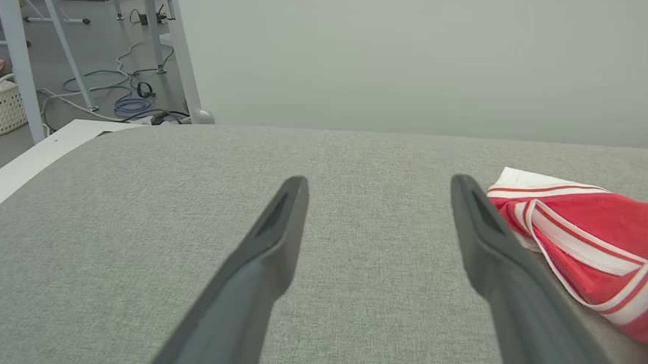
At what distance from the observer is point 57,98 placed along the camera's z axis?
1348 millimetres

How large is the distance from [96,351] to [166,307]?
44 mm

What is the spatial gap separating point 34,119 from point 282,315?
3.589 feet

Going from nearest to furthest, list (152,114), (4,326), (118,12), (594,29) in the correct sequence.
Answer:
(4,326) → (594,29) → (152,114) → (118,12)

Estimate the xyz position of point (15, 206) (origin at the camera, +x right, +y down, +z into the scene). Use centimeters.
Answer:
(-29.2, 2.3, 36.7)

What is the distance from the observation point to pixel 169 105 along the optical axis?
1.30 meters

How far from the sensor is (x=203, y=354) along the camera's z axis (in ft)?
0.21

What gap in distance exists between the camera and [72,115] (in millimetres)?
1264

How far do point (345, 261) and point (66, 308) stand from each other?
0.19 meters

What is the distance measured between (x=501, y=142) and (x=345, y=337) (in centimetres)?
33.3

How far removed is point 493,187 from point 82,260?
1.130 ft

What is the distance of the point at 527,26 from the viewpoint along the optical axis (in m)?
0.52

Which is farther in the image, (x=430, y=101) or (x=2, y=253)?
(x=430, y=101)

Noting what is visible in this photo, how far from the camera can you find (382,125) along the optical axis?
69.0 centimetres

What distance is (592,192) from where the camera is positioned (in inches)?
10.57

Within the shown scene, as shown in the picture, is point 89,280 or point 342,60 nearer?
point 89,280

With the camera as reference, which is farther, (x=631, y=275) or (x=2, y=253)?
(x=2, y=253)

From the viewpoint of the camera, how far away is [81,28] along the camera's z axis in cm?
206.1

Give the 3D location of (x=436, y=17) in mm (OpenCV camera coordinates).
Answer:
(178, -264, 548)

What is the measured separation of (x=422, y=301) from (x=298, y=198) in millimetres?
189

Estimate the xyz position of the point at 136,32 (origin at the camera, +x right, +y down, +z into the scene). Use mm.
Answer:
(-1014, -818, 2016)

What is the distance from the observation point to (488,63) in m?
0.57

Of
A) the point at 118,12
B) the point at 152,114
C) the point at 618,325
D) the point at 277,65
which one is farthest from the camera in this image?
the point at 118,12
